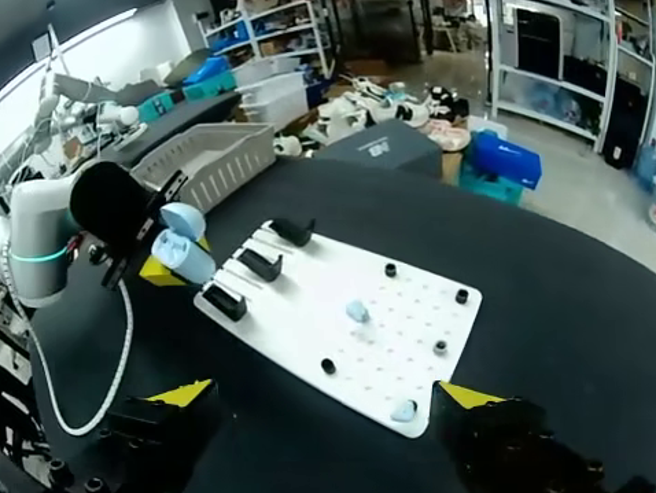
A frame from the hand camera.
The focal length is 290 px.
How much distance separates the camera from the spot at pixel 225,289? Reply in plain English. It's roughly 0.337 m from the lens.
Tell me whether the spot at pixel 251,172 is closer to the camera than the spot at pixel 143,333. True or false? False.
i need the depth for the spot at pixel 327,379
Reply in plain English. That's 0.235 m.
